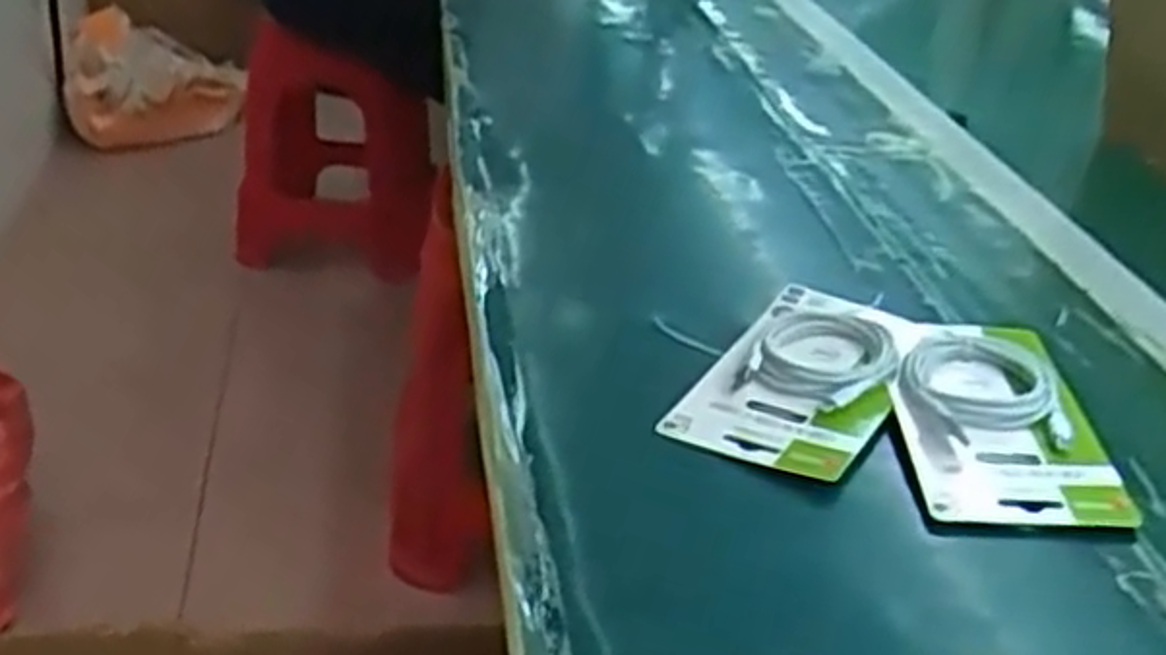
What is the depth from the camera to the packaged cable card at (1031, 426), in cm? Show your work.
Opposite edges: (914, 325), (1140, 525)
Actual size parallel to the image plane ≈ 15.9 cm
Apparent size = sqrt((1140 - 914)^2 + (525 - 325)^2) = 302 px
Focal length ≈ 1230 px
Depth = focal length * actual size / apparent size = 1230 * 15.9 / 302 = 64.8 cm
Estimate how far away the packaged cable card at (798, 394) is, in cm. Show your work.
Opposite edges: (656, 431), (909, 324)
Actual size parallel to the image plane ≈ 15.3 cm
Apparent size = sqrt((909 - 656)^2 + (431 - 324)^2) = 275 px
Depth = focal length * actual size / apparent size = 1230 * 15.3 / 275 = 68.4 cm
